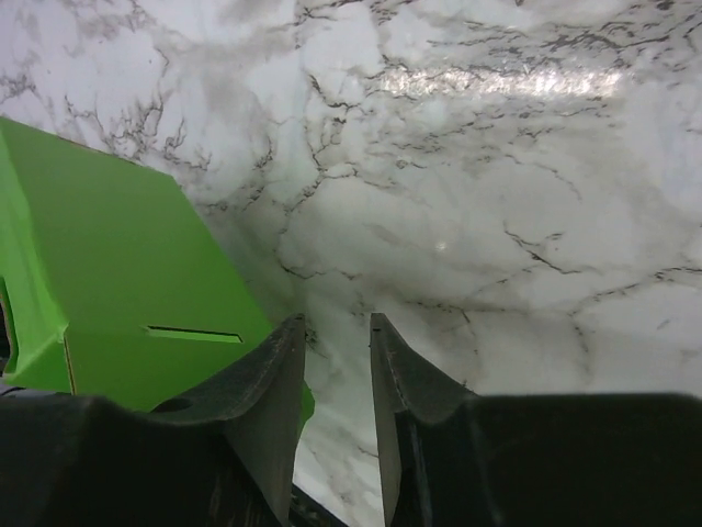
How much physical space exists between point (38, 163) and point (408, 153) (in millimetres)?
139

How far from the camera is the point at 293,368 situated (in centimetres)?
11.5

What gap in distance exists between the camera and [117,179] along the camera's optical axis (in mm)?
182

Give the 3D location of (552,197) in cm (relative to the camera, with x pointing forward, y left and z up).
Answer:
(14.6, -6.8, 2.3)

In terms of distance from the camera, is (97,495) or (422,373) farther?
(422,373)

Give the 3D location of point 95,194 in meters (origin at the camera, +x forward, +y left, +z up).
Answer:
(0.161, 0.098, 0.027)

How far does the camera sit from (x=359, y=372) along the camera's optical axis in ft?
0.72

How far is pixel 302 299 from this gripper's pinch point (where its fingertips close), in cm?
8.8

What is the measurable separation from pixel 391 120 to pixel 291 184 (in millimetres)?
66

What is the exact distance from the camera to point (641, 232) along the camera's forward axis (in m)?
0.13

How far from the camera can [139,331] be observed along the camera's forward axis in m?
0.12

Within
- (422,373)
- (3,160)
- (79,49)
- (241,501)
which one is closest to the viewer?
(241,501)

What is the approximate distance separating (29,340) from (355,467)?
179 millimetres

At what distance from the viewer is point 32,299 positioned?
11.6 cm

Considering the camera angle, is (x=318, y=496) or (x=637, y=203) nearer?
(x=637, y=203)

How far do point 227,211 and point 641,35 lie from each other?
0.686ft

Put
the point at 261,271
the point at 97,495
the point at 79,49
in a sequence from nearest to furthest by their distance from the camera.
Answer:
the point at 97,495, the point at 261,271, the point at 79,49

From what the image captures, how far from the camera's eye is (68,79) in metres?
0.34

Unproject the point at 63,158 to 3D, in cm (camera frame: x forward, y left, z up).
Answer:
(16.7, 11.4, 4.2)

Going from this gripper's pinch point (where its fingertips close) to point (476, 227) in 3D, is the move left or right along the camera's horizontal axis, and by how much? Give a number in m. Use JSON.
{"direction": "right", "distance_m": 0.053}

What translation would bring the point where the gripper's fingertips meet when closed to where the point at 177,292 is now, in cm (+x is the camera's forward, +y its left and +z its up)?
(-0.1, 5.5, 1.0)

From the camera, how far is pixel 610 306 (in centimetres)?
14.3

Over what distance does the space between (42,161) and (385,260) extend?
13.9 centimetres

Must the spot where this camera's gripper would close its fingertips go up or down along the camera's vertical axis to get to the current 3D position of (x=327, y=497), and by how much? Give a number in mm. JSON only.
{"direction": "down", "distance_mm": 122}

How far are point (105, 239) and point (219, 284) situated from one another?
0.142 ft

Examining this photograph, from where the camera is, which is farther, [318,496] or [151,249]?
[318,496]

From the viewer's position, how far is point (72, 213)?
5.64 inches
